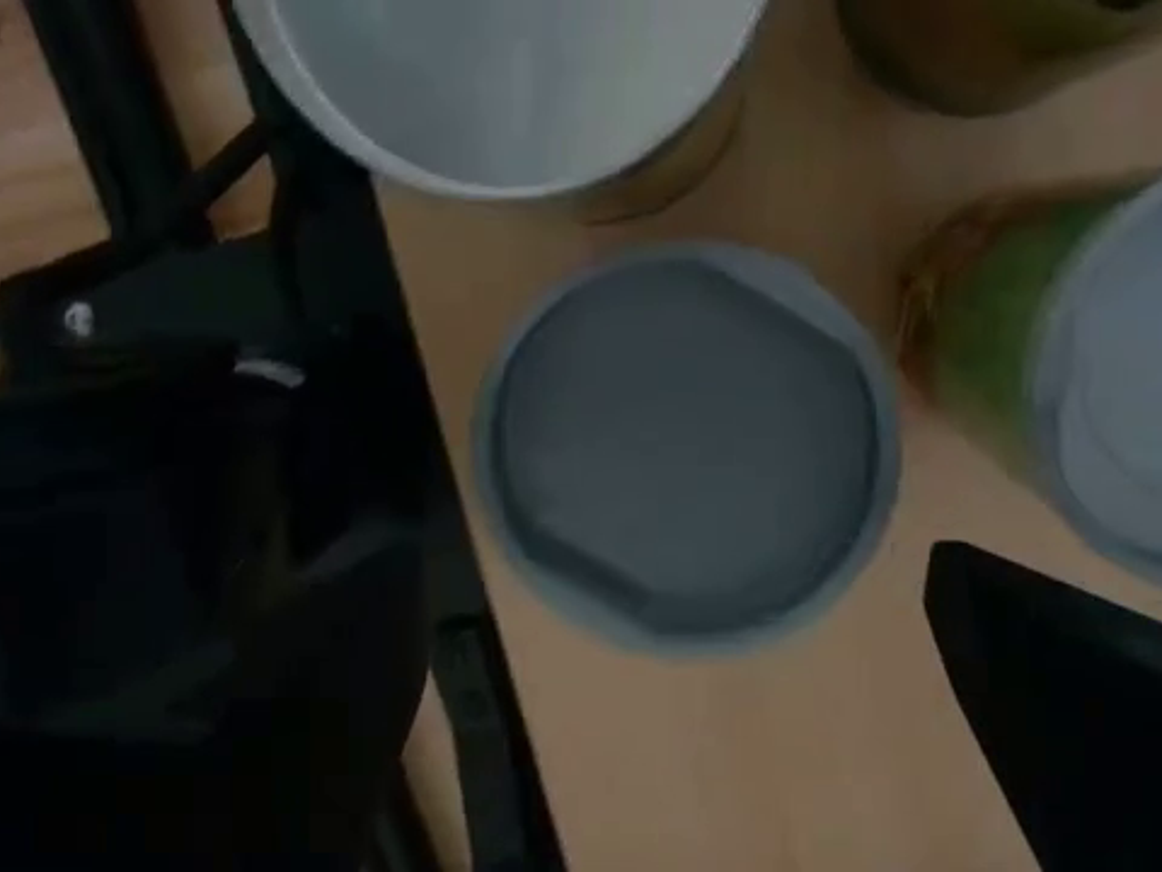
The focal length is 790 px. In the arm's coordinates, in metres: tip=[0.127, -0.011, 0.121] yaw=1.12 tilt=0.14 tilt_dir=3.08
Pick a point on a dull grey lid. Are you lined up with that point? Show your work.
Dull grey lid: pixel (686, 434)
Where the gripper would land: (693, 530)
Offset right in the picture ≈ -0.001 m
Offset up in the picture ≈ 0.016 m
Picture right, in the arm's axes = (cos(yaw), sin(yaw)) = (cos(1.12), sin(1.12)) = (0.436, 0.900)
Picture up, in the arm's axes = (-sin(yaw), cos(yaw)) = (-0.900, 0.436)
Move = offset right × picture right + offset up × picture up = -0.001 × (0.436, 0.900) + 0.016 × (-0.900, 0.436) = (-0.015, 0.006) m
Target = tip + move = (0.127, -0.011) + (-0.015, 0.006) = (0.112, -0.005) m
Distance to move = √((-0.015)² + 0.006²) = 0.016 m
Lined up (within 0.02 m)? 0.016 < 0.02, so yes
